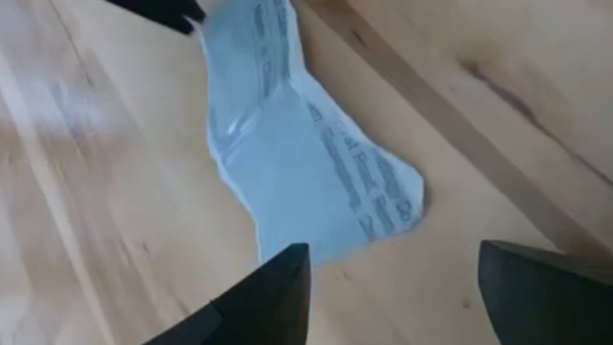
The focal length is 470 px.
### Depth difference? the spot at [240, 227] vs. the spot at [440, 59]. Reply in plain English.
Seen from the camera, the spot at [240, 227] lies further off than the spot at [440, 59] by about 47 millimetres.

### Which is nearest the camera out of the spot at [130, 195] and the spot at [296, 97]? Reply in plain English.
Checking the spot at [130, 195] against the spot at [296, 97], the one with less depth is the spot at [296, 97].

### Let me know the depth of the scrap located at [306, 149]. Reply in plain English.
Measured from the camera, the scrap located at [306, 149] is 153 millimetres away.

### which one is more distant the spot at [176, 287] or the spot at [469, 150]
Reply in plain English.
From the camera's viewpoint, the farther of the spot at [176, 287] and the spot at [469, 150] is the spot at [176, 287].

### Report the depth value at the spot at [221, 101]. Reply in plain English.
The camera sees the spot at [221, 101] at a depth of 182 millimetres.

